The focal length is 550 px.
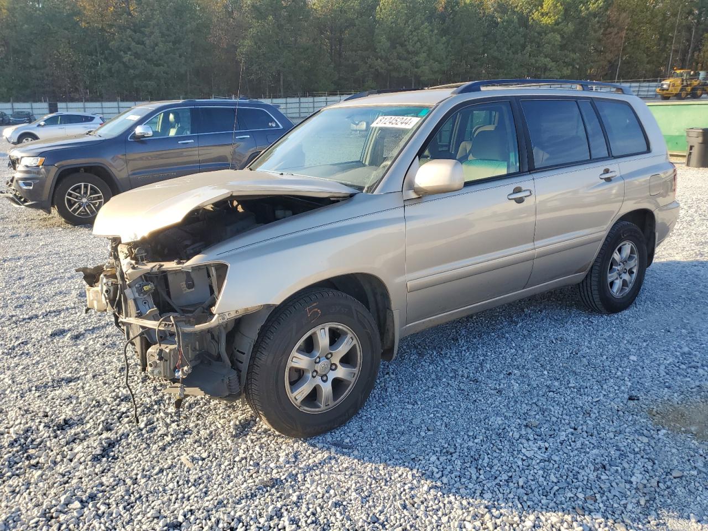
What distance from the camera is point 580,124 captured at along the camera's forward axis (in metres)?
4.53

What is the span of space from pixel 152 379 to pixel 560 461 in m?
2.62

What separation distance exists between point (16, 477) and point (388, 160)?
272 centimetres

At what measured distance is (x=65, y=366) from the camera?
13.3ft

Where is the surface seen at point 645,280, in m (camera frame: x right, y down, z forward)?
(3.08, 0.16, 5.85)

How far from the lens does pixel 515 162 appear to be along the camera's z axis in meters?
4.03

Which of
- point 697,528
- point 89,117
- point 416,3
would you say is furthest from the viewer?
point 416,3

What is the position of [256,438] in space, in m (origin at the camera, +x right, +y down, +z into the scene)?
(-0.56, 0.99, 3.17)

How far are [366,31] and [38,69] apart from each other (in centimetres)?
3567

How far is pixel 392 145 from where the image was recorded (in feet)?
11.9

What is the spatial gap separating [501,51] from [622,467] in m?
77.3

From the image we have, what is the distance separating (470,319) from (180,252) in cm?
271

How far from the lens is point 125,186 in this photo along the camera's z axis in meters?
8.91

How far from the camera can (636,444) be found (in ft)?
10.1

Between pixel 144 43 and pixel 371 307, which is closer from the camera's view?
pixel 371 307

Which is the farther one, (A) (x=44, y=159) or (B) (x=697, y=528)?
(A) (x=44, y=159)

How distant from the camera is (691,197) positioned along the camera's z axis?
1034cm

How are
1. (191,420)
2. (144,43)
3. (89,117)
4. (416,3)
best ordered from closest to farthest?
(191,420) → (89,117) → (144,43) → (416,3)

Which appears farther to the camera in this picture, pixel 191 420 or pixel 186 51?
pixel 186 51

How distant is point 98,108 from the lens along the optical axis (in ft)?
136

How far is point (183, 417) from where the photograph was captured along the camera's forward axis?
3.40 meters

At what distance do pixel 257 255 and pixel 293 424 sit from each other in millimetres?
972

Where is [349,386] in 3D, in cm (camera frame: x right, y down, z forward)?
(-3, 72, 327)
